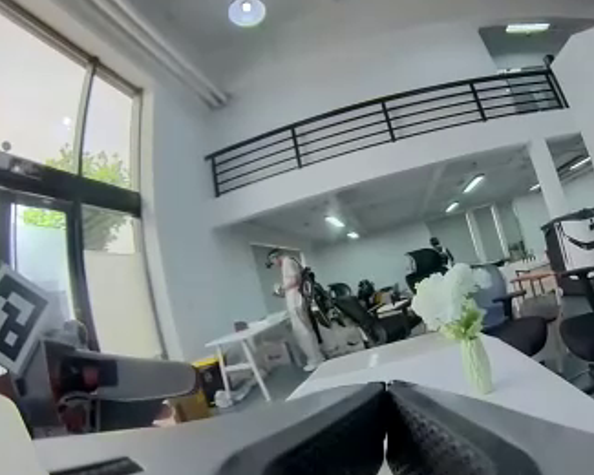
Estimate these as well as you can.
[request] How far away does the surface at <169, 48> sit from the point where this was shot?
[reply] 354.2 cm.
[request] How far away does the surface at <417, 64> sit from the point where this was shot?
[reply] 372.9 cm.
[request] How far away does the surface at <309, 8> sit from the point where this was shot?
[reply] 412.9 cm.
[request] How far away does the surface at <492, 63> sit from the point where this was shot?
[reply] 336.4 cm.
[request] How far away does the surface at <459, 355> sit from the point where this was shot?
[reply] 68.1 cm.
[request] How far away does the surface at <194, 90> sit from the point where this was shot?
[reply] 433.2 cm.
